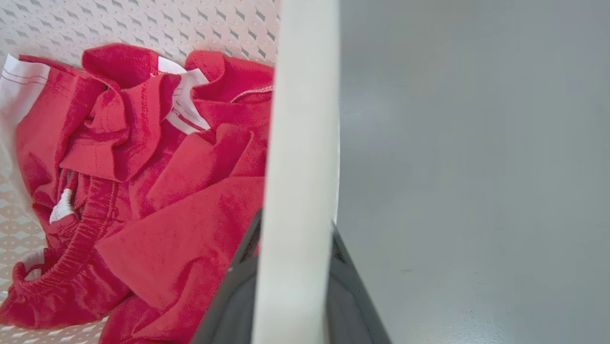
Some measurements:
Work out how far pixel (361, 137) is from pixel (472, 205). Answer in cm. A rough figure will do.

7 centimetres

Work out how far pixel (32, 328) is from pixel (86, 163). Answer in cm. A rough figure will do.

11 centimetres

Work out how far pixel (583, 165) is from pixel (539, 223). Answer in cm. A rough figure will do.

4 centimetres

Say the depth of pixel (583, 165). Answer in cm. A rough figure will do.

17 centimetres

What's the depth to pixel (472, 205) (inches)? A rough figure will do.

7 inches

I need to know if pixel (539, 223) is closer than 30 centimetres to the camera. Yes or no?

Yes

